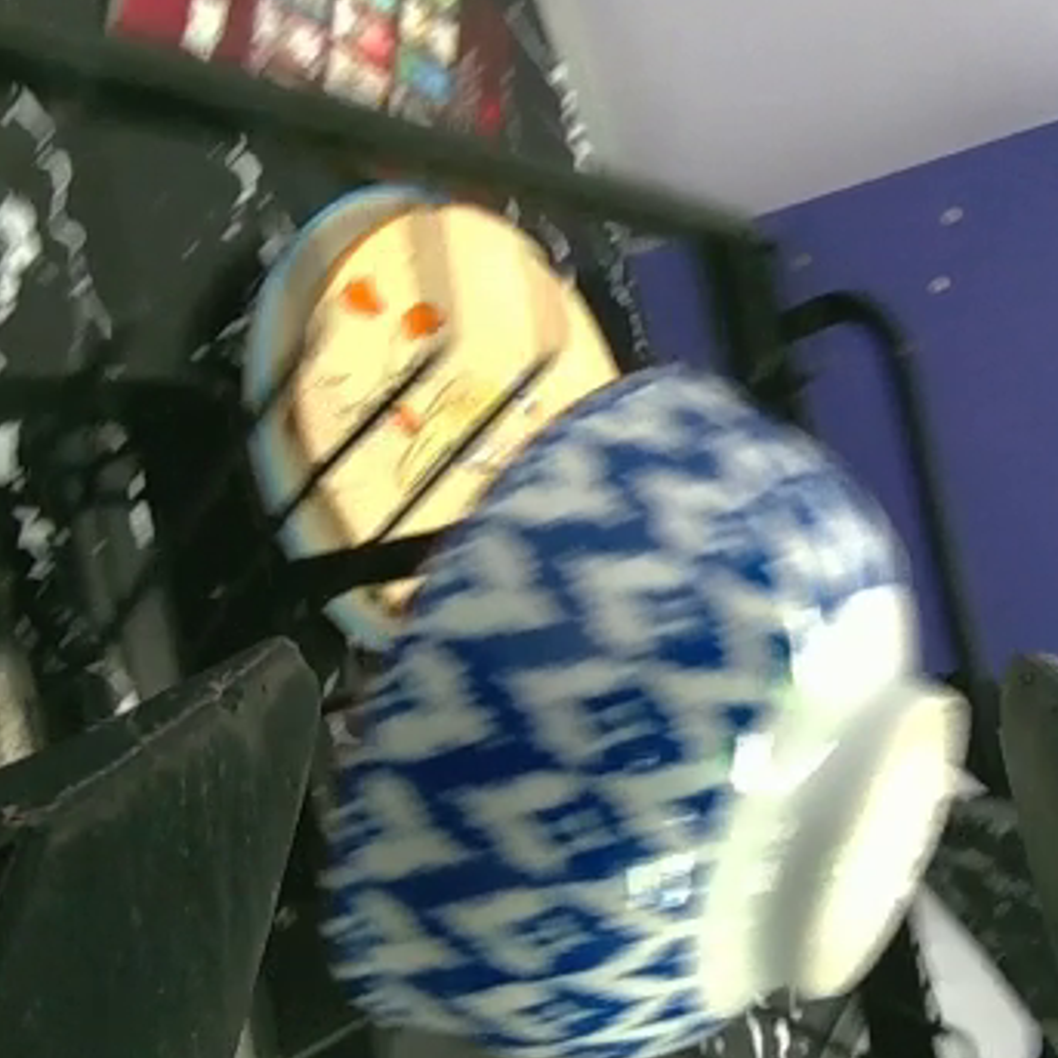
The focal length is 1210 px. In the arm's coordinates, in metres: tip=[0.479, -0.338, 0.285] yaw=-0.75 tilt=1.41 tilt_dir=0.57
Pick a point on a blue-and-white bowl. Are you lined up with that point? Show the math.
Blue-and-white bowl: at (615, 748)
Where the gripper would land, going straight down: (649, 669)
Error right in the picture ≈ 0.000 m
Error up in the picture ≈ -0.010 m
Picture right, in the arm's axes = (cos(yaw), sin(yaw)) = (cos(-0.75), sin(-0.75)) = (0.732, -0.682)
Picture up, in the arm's axes = (-sin(yaw), cos(yaw)) = (0.682, 0.732)
Move = error right × picture right + error up × picture up = 0.000 × (0.732, -0.682) + (-0.010) × (0.682, 0.732) = (-0.007, -0.007) m
Target = tip + move = (0.479, -0.338) + (-0.007, -0.007) = (0.472, -0.345) m
Distance to move = √((-0.007)² + (-0.007)²) = 0.010 m
Lined up (within 0.02 m)? 0.010 < 0.02, so yes
